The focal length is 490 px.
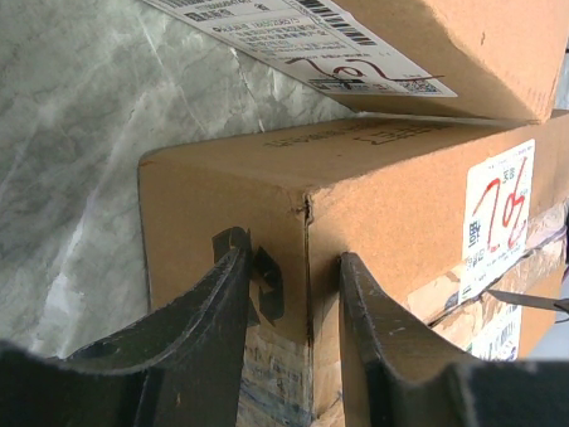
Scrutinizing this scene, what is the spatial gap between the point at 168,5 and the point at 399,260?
122mm

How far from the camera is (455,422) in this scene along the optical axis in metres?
0.038

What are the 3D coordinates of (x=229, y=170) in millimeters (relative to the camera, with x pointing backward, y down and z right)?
(-154, -13, -17)

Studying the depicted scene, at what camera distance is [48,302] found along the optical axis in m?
0.180

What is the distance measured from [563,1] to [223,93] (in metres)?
0.151

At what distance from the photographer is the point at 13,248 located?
0.168 m

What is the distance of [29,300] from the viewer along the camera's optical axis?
0.175 meters

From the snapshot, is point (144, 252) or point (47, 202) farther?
point (144, 252)

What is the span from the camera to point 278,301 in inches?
5.69

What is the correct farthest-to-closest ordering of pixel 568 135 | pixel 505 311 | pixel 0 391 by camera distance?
1. pixel 568 135
2. pixel 505 311
3. pixel 0 391

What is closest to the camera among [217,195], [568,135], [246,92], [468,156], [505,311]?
[217,195]

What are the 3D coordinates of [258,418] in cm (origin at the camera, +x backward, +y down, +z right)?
(-16.4, 6.8, -0.8)

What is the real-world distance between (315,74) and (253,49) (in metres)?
0.033

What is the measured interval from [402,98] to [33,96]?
15.2 centimetres

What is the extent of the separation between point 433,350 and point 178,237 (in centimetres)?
12.1

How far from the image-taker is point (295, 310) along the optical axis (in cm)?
14.0

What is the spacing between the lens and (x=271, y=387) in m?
0.155

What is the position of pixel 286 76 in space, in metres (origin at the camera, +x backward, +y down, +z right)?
(-0.239, -0.067, 0.001)

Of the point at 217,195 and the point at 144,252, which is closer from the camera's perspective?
the point at 217,195

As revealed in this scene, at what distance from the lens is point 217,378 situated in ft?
0.338

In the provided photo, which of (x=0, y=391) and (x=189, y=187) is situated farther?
(x=189, y=187)

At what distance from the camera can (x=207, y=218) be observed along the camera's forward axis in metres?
0.163

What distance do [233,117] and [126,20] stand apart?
61 mm
